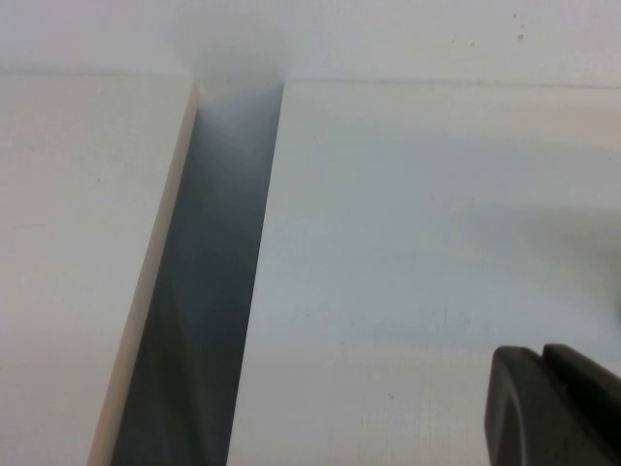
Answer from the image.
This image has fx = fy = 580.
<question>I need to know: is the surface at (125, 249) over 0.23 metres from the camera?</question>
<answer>yes</answer>
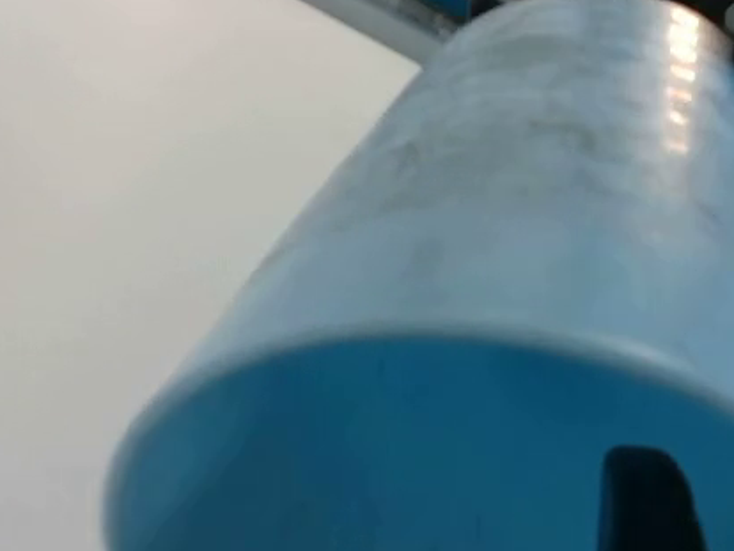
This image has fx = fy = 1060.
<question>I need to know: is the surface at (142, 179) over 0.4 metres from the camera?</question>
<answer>yes</answer>
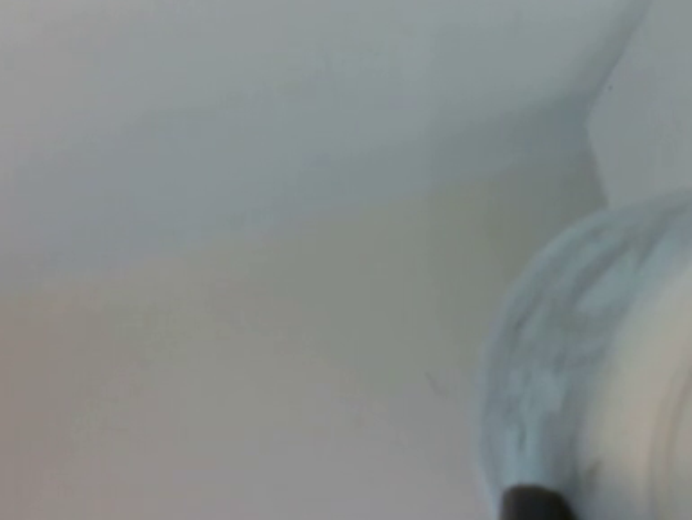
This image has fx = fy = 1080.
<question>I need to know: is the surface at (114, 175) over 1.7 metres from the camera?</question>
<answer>no</answer>
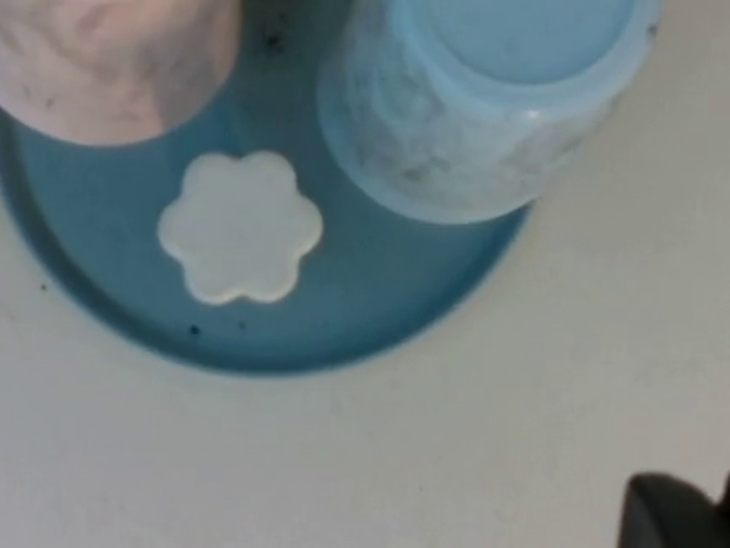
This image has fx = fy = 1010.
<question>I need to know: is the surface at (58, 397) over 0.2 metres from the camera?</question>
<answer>yes</answer>
